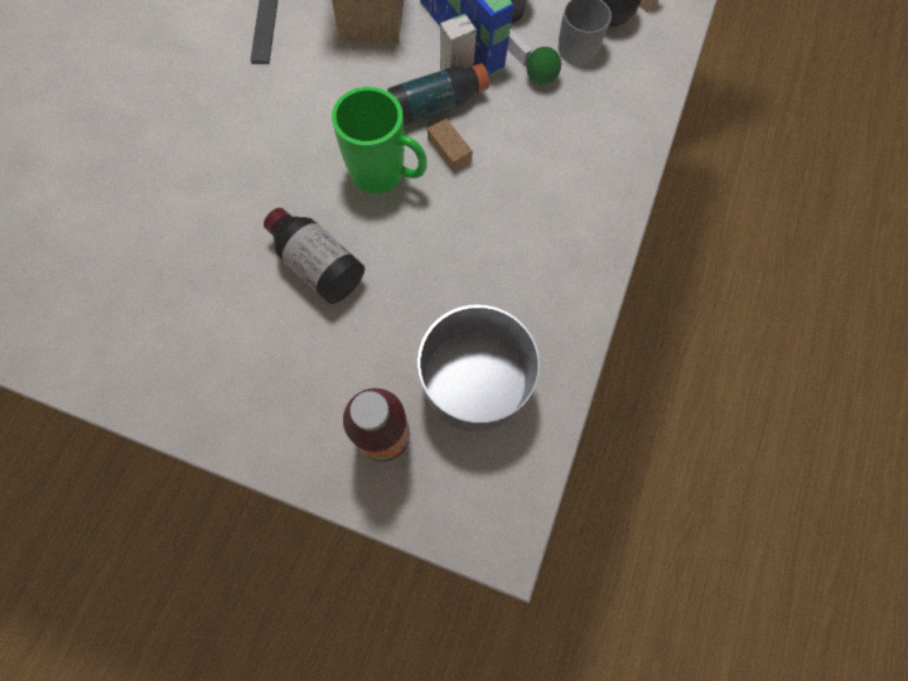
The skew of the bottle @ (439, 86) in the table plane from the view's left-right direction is 24°.
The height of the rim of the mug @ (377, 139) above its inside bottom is 8.8 cm.
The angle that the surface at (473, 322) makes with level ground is 87°.
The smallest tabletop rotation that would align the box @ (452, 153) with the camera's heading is 38°.
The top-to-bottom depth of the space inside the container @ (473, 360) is 6.5 cm.
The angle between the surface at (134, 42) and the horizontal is 0°.
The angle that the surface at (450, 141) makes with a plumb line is 90°.
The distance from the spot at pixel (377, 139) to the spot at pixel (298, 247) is 17.5 cm.
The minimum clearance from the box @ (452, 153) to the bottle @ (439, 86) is 1.5 cm.
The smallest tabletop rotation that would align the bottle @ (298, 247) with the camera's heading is 51°.
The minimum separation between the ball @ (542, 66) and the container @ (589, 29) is 2.0 cm.
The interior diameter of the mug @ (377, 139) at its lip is 6.3 cm.
